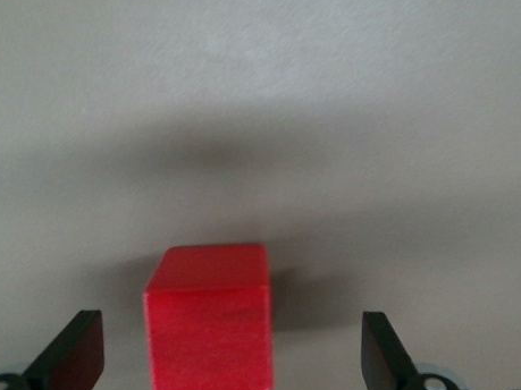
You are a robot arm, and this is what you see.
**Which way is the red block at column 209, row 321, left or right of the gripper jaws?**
left

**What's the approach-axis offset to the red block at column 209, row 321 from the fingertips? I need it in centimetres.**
1.4

